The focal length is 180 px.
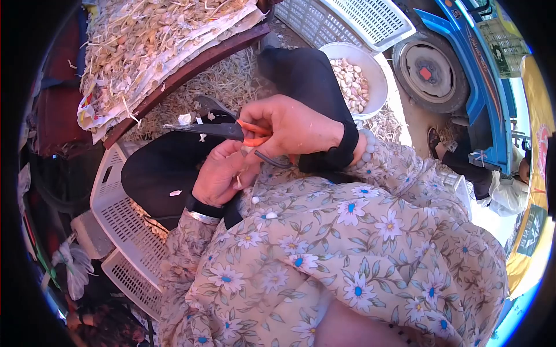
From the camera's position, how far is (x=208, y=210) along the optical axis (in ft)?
0.795

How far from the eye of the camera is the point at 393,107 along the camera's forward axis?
768 millimetres

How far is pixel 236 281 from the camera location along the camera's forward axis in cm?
13.0

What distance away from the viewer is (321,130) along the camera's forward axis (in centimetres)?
19.3

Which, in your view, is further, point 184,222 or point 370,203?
point 184,222

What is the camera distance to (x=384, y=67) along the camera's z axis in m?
0.721

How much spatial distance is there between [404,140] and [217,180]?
0.944m

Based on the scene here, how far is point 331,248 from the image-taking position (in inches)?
5.75

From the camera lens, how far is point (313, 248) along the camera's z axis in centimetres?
15.0

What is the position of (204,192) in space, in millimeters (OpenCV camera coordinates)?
(-121, 22, 234)

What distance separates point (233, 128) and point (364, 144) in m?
0.157

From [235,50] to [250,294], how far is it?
1.966ft

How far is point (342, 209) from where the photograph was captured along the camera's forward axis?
5.89 inches

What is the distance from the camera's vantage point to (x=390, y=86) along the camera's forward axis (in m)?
0.759

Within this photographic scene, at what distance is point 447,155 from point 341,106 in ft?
3.241

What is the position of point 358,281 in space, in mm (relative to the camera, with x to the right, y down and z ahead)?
(51, 76, 106)

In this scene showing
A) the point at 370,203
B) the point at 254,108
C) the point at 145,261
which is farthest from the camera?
the point at 145,261

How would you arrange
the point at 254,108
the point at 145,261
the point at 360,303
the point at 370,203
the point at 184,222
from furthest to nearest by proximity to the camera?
the point at 145,261 → the point at 184,222 → the point at 254,108 → the point at 370,203 → the point at 360,303

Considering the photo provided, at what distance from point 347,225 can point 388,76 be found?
977mm

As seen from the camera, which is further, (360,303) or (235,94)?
(235,94)

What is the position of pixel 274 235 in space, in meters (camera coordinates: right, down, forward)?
(-0.012, 0.052, 0.153)

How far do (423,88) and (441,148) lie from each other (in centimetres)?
44.3
